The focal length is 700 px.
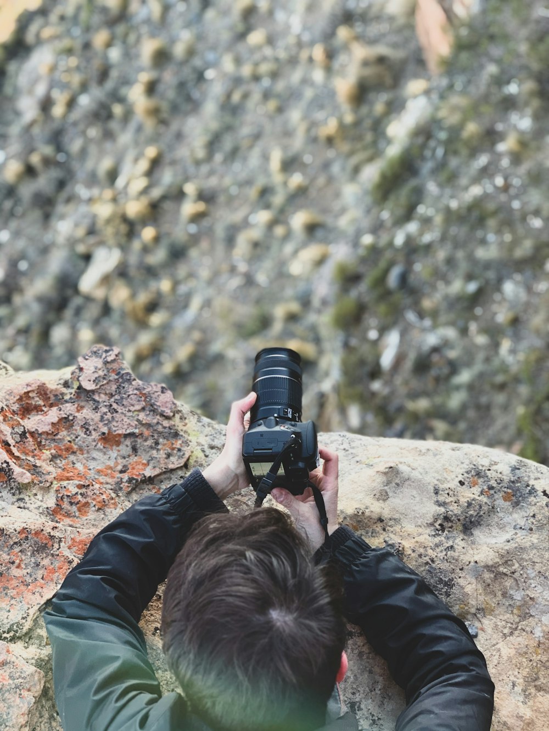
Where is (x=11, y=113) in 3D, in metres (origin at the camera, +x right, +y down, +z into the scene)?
(-4.57, -4.39, 12.18)

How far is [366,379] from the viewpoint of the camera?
6.31 metres

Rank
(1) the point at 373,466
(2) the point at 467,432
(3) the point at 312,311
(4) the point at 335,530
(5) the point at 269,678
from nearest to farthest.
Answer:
1. (5) the point at 269,678
2. (4) the point at 335,530
3. (1) the point at 373,466
4. (2) the point at 467,432
5. (3) the point at 312,311

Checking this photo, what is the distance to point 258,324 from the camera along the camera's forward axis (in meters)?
7.87

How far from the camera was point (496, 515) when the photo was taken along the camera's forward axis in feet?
8.16

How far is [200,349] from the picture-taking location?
8.38 metres

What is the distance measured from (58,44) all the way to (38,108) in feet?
4.31

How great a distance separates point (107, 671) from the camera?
162cm

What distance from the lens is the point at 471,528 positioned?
2.46 m

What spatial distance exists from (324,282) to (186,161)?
11.5 feet

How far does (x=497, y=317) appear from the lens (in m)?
5.76

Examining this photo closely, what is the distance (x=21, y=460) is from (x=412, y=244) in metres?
4.78

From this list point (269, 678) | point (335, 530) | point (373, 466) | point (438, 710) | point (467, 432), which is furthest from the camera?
point (467, 432)

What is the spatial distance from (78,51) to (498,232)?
8727 mm

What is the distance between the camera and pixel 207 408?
7.98 m

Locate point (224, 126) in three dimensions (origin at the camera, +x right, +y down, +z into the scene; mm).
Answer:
(-673, -3207, 9383)

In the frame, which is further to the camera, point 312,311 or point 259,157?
point 259,157

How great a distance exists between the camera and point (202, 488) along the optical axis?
2.02 m

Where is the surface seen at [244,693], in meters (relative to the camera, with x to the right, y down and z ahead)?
(-0.06, 0.62, 1.32)

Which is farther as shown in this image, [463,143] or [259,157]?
[259,157]

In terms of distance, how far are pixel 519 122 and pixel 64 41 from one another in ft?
28.4

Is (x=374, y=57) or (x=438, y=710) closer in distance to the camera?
(x=438, y=710)

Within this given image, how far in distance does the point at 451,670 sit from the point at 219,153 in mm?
8426
